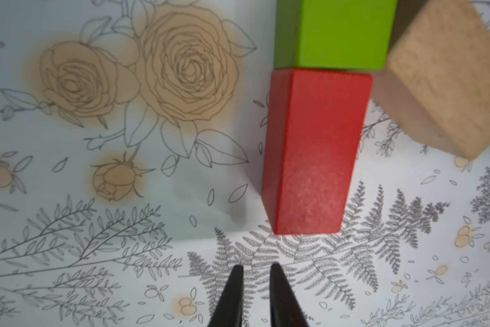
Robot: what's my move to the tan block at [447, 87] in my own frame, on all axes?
Head 2.7 inches to the right, 3.0 inches up and 0.5 inches forward.
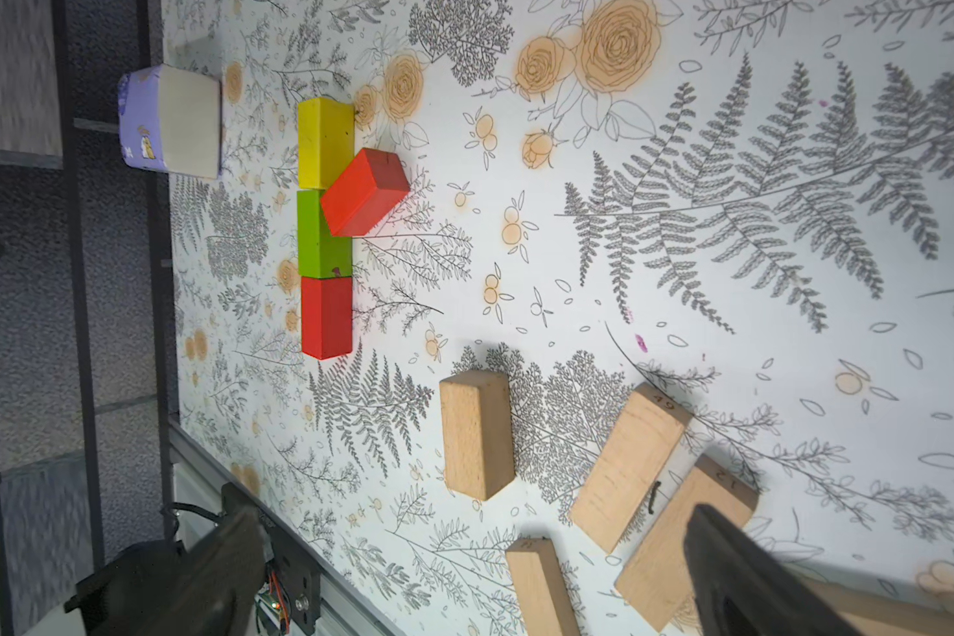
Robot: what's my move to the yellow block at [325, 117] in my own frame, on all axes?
Head 4.1 inches to the left, 1.8 inches up and 10.3 inches forward.
